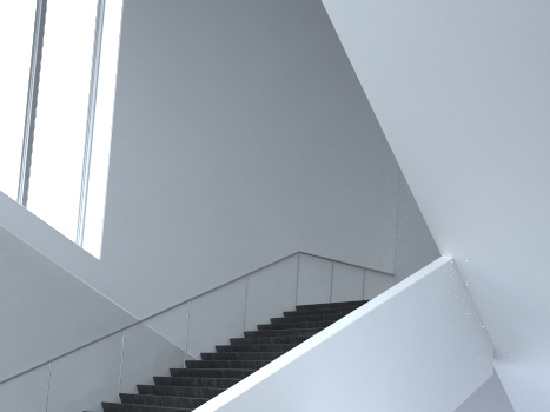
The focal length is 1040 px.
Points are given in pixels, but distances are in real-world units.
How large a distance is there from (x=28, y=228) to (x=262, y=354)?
171 inches

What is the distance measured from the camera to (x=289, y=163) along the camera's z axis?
21.3 metres

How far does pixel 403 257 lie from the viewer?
932 inches

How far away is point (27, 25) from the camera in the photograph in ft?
56.9

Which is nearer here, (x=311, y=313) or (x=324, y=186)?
(x=311, y=313)

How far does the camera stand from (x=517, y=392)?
53.7ft

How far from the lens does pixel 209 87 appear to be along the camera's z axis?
19.7 m

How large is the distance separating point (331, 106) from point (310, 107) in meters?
0.73

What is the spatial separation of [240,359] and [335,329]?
617 cm

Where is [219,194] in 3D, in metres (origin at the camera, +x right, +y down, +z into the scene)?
(-1.05, -0.21, 19.69)

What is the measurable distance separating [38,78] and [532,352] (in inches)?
352

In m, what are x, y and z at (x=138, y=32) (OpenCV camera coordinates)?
(-2.41, -3.06, 18.44)

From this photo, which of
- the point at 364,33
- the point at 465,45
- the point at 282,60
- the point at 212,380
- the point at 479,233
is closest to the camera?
the point at 465,45

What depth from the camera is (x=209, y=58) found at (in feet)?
64.9

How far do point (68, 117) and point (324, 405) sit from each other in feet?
27.7

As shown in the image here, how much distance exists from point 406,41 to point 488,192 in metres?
2.22

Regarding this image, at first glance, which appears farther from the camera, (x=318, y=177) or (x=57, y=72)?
(x=318, y=177)

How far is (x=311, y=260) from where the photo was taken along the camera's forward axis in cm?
2163

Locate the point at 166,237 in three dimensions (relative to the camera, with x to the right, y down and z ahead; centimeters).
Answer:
(-193, 56, 1855)

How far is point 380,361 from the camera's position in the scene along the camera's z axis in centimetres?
1268

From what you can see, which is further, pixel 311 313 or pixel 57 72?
pixel 311 313

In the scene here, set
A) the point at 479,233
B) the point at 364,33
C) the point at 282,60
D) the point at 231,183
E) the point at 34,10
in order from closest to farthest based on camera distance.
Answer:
the point at 364,33 < the point at 479,233 < the point at 34,10 < the point at 231,183 < the point at 282,60

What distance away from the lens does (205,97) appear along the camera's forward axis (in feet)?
64.3
